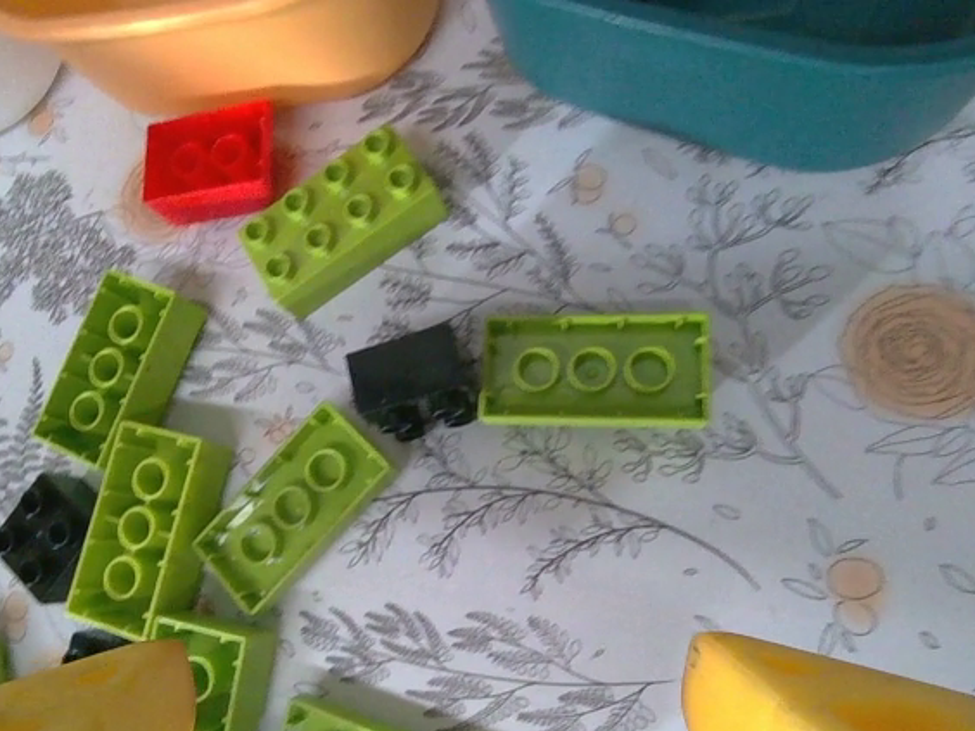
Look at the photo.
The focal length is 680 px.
> If a grasp were aimed at the exact centre of this view, on which side of the lime brick near column 635, row 370 would the gripper close, right or left?
left
> Would rotating the camera to the right push the lime brick near column 635, row 370 further from the centre of view?
no
> Scanning this image right to left, as in Arabic, would you reach the teal container near column 783, row 85 after or before the centre?
before
> Using the usual image convention with the origin at the top-left corner, which has a smaller row index: the lime brick near column 635, row 370 or the lime-green brick near column 353, row 215?
the lime-green brick
